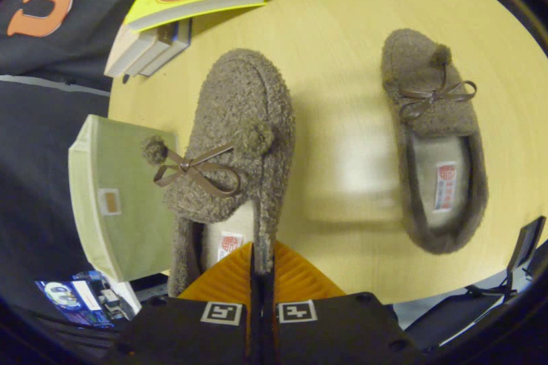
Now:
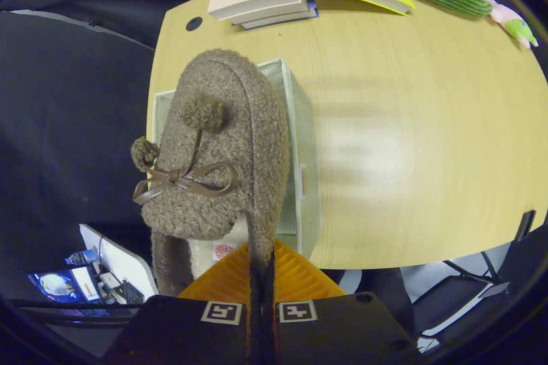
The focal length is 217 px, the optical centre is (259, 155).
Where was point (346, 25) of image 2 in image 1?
[208, 44]
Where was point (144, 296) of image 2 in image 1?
[134, 311]
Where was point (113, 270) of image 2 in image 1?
[112, 287]
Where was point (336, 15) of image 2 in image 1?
[202, 38]
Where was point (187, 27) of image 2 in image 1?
[123, 82]
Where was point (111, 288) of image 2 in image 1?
[110, 301]
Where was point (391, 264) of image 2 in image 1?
hidden
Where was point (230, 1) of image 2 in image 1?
[114, 62]
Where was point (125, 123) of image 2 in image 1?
hidden
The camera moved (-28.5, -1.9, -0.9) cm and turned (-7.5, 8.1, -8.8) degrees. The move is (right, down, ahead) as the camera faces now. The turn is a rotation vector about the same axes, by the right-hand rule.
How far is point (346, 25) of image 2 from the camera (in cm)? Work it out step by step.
Match in image 1: (208, 44)
Lens distortion: too large to triangulate
Estimated depth: about 33.5 cm
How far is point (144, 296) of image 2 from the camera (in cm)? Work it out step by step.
Match in image 1: (134, 311)
Lens distortion: too large to triangulate
Estimated depth: about 56.9 cm
